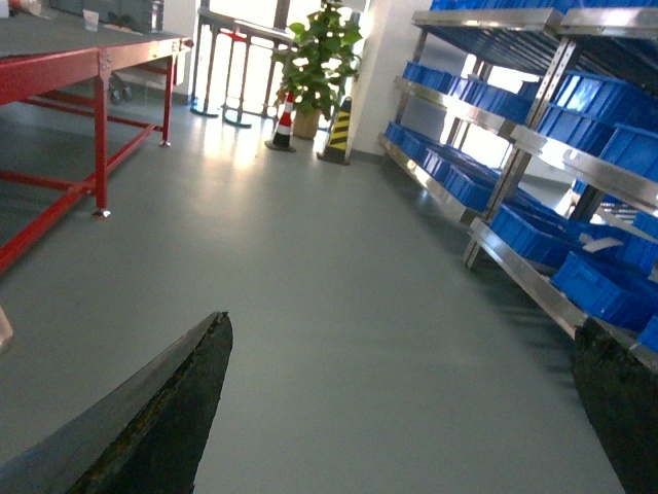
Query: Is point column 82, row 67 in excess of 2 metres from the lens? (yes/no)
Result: no
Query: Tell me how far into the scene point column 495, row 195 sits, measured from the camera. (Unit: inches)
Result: 98.4 inches
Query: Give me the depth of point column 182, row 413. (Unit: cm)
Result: 8.1 centimetres
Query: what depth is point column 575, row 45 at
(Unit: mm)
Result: 2034 millimetres
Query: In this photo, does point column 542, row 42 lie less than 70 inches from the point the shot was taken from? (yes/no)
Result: no
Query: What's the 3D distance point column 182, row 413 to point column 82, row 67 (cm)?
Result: 191.7 centimetres
